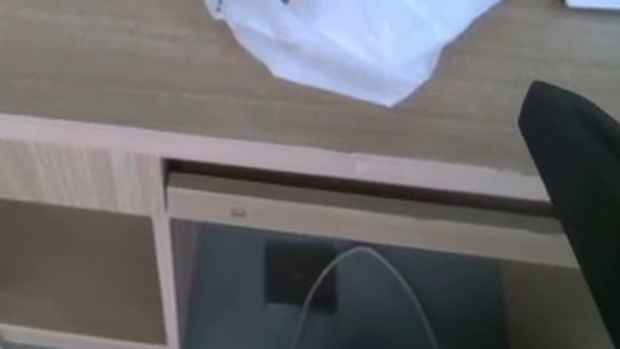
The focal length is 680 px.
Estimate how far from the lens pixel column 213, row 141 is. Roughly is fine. Roughly 0.40 metres.
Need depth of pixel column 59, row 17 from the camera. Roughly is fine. Roughly 0.43 metres.
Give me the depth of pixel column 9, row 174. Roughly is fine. Roughly 0.47 metres.
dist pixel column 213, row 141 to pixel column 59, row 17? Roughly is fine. Roughly 0.14 metres.
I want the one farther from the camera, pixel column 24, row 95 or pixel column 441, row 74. Pixel column 441, row 74.
